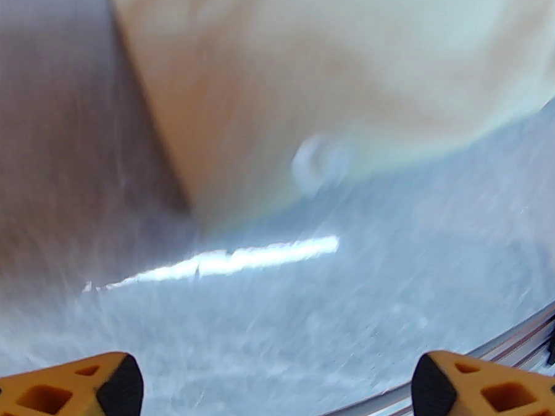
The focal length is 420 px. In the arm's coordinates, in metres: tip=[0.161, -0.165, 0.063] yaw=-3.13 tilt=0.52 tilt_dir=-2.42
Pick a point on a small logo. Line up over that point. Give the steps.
Small logo: at (315, 157)
Where the gripper would land: (180, 267)
Error right in the image: about 0.053 m
Error up in the image: about 0.037 m
Image right, in the arm's axes = (cos(yaw), sin(yaw)) = (cos(-3.13), sin(-3.13)) = (-1.000, -0.012)
Image up, in the arm's axes = (-sin(yaw), cos(yaw)) = (0.012, -1.000)
Move = error right * image right + error up * image up = 0.053 * (-1.000, -0.012) + 0.037 * (0.012, -1.000) = (-0.053, -0.038) m
New position = tip + move = (0.161, -0.165) + (-0.053, -0.038) = (0.108, -0.203) m
Length of the move = sqrt((-0.053)^2 + (-0.038)^2) = 0.065 m
Lined up before moving (within 0.02 m)? 0.065 >= 0.02, so no
